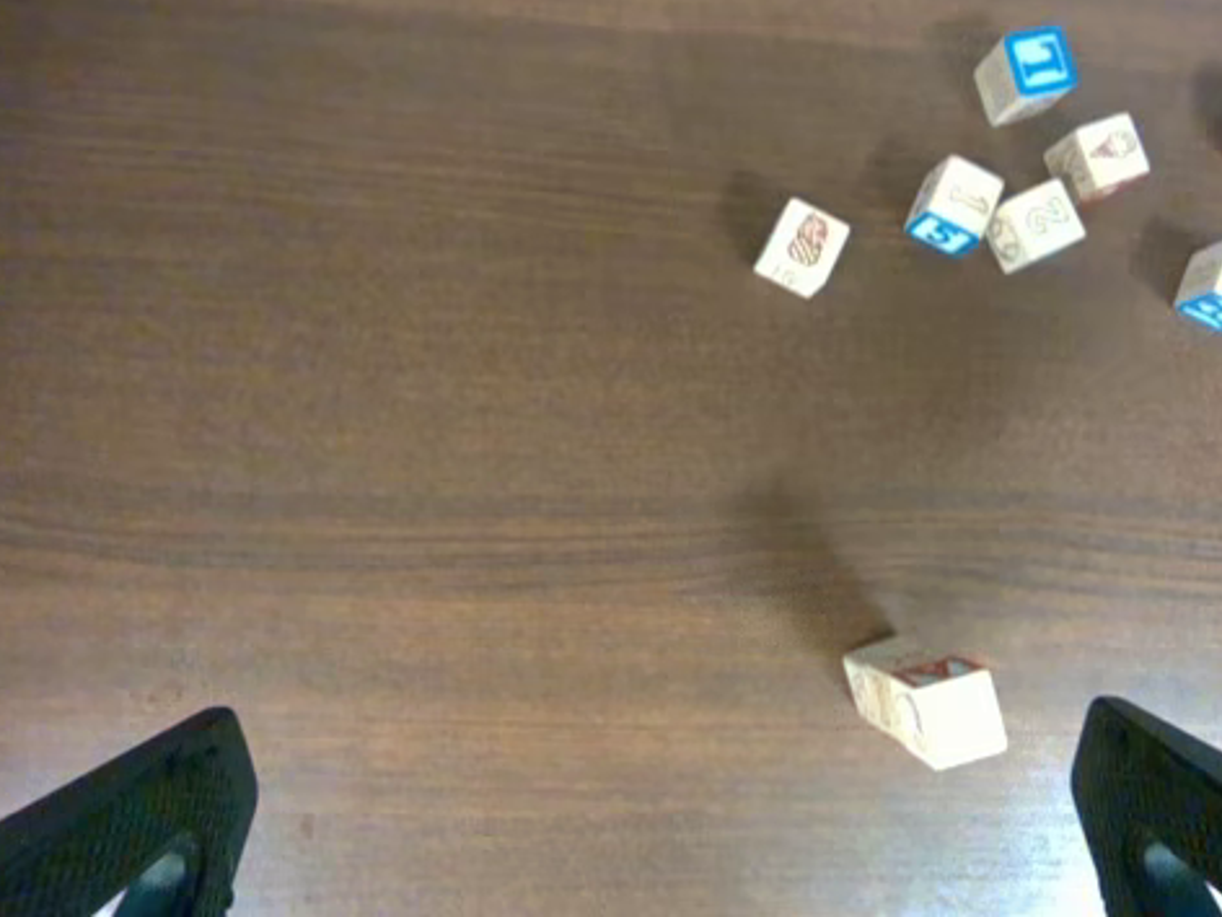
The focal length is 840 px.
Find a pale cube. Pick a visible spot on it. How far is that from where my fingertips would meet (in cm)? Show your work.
Where the fingertips would meet: at (661, 750), depth ≈ 9.5 cm
Pale cube: at (954, 208), depth ≈ 38.8 cm
Forward = object depth - fingertip depth = 38.8 - 9.5 = 29.3 cm
Right of the fingertips ≈ 13.2 cm
Down from the fingertips ≈ -14.7 cm
Total distance = √(forward² + right² + down²) = √(29.3² + 13.2² + (-14.7)²) = 35.3 cm
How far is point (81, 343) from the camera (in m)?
0.376
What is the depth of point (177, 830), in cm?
8.1
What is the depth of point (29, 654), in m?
0.364
